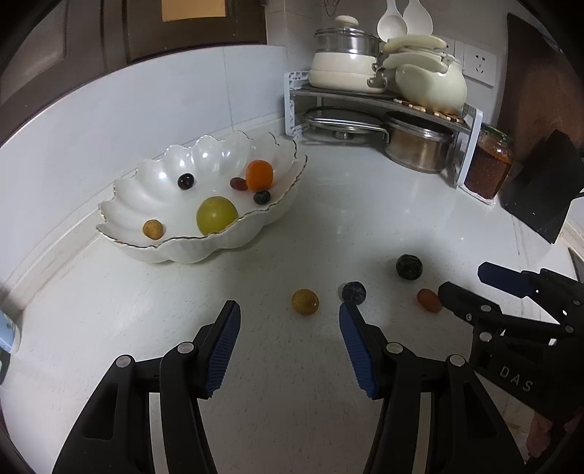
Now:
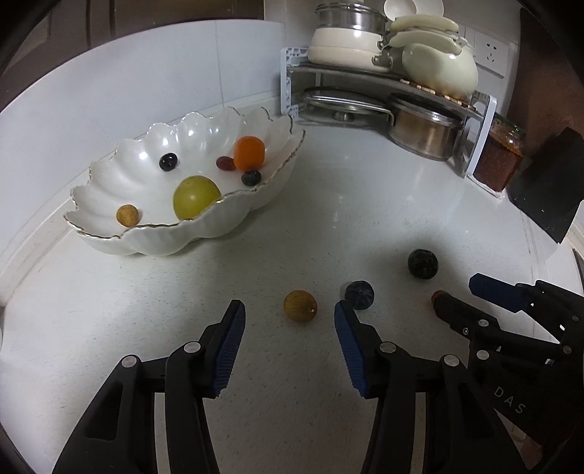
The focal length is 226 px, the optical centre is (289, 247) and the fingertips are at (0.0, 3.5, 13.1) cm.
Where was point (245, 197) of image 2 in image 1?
[260, 215]
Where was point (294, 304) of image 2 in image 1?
[301, 299]
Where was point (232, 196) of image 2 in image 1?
[250, 215]
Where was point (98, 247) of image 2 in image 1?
[132, 255]
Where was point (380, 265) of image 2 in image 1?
[374, 268]
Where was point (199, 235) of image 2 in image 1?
[221, 246]
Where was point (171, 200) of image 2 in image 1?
[194, 216]
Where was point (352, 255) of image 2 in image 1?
[348, 261]
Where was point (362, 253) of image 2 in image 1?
[358, 259]
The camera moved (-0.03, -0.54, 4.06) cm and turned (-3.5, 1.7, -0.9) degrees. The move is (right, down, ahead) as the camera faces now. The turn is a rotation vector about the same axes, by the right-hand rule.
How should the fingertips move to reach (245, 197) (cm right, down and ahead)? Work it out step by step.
Same point in image 1: (260, 215)
Lens distortion: small
Without the rotation = (260, 215) rotated by (3.5, -1.7, 0.9) degrees = (253, 200)
Disparity in x = 253 - 245 = 8 px, too small to triangulate
Depth ≈ 15.0 cm
Right of the camera = (x - centre x) * depth / focal length = (245 - 289) * 15.0 / 226 = -2.9 cm
Down from the camera = (y - centre y) * depth / focal length = (197 - 247) * 15.0 / 226 = -3.3 cm
Offset = (right, down, depth) - fingertips = (-2.9, -3.3, 15.0) - (0.0, 3.5, 13.1) = (-2.9, -6.8, 1.9) cm
Between the fingers? no
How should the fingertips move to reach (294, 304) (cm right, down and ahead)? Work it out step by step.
Same point in image 1: (301, 299)
Lens distortion: small
Without the rotation = (301, 299) rotated by (3.5, -1.7, 0.9) degrees = (293, 285)
Disparity in y = 285 - 304 = -19 px
Pixels from centre = 285 - 247 = 38 px
Depth = (focal length * move down - pixels from centre * move ahead) / disparity = (226 * (-0.54) - 38 * 4.06) / (-19) = (-122.04 - 154.28) / (-19) = -276.32 / (-19) = 14.5 cm
Right of the camera = (x - centre x) * depth / focal length = (294 - 289) * 14.5 / 226 = 0.3 cm
Down from the camera = (y - centre y) * depth / focal length = (304 - 247) * 14.5 / 226 = 3.7 cm
Offset = (right, down, depth) - fingertips = (0.3, 3.7, 14.5) - (0.0, 3.5, 13.1) = (0.3, 0.2, 1.4) cm
Between the fingers? maybe
